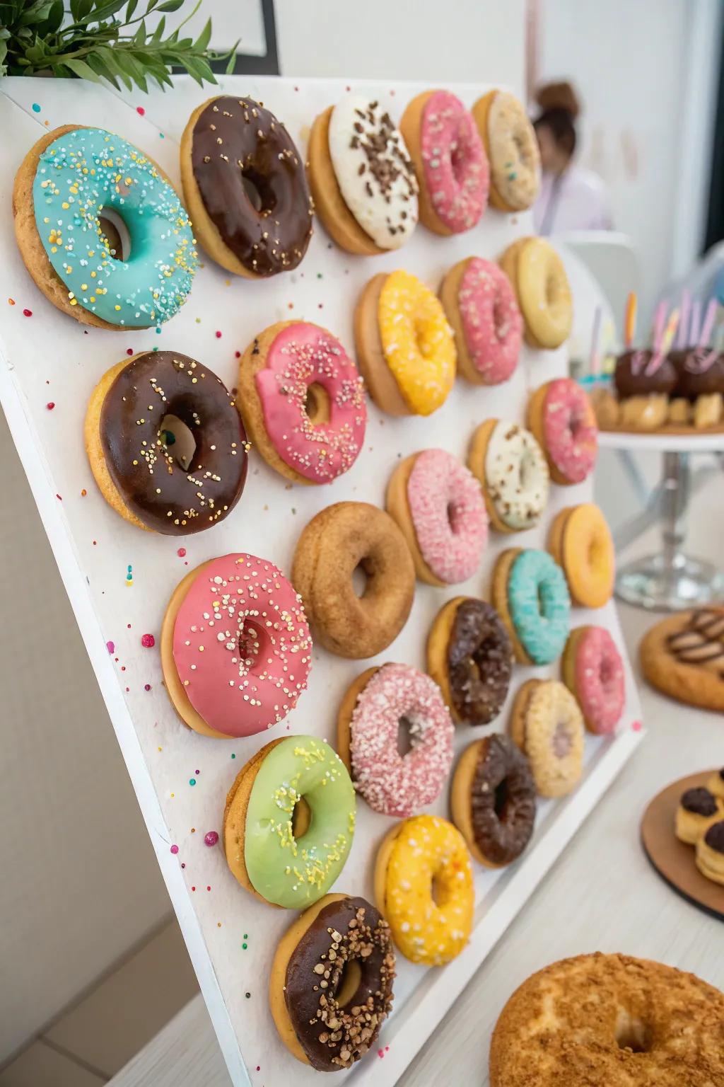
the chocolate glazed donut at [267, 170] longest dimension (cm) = 9.2
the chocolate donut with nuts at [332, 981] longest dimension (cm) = 8.7
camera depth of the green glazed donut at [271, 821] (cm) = 58.7
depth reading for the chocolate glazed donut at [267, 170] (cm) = 64.3
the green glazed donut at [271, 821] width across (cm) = 8.2
